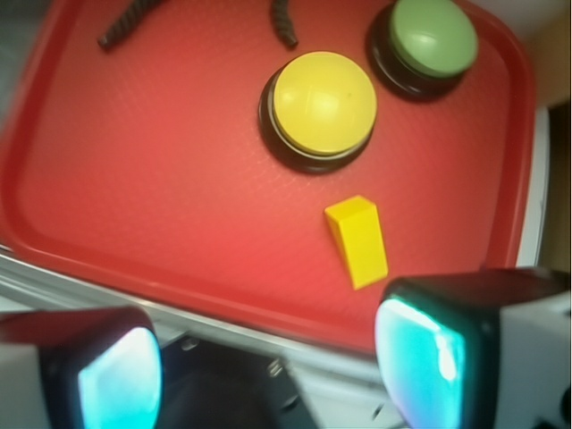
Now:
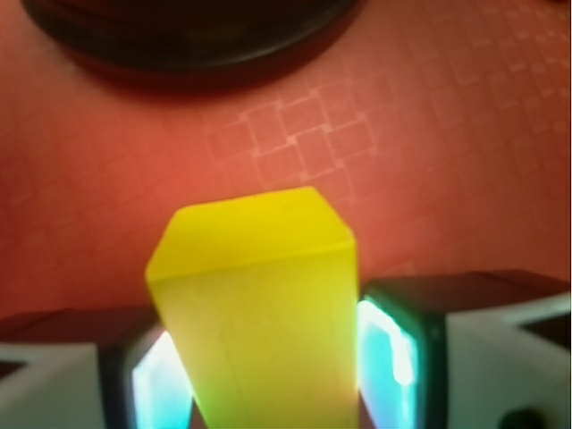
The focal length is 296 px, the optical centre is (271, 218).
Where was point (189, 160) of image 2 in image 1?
[328, 191]
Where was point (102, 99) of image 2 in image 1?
[301, 179]
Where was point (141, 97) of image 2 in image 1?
[311, 177]
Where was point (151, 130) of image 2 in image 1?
[317, 185]
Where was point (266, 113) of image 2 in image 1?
[346, 174]
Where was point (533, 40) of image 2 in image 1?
[423, 127]
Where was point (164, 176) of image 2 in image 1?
[323, 197]
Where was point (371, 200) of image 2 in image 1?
[379, 192]
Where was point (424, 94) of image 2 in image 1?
[388, 157]
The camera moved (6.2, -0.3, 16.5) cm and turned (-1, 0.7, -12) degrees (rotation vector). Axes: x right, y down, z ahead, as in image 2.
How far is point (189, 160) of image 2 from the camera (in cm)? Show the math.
Match in image 1: (328, 191)
Lens distortion: small
With the camera's turn undone = (328, 191) rotated by (1, -0.7, 12) degrees = (329, 198)
Shift in x = 329 - 189 = 140 px
Pixels from centre = 329 - 271 = 58 px
Depth = (focal length · move right - pixels from centre · move ahead) / shift = (296 · 6.2 - 58 · 16.5) / 140 = (1835.2 - 957) / 140 = 878.2 / 140 = 6.3 cm
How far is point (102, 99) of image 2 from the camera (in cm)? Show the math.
Match in image 1: (301, 179)
Lens distortion: too large to triangulate
Depth ≈ 6.0 cm
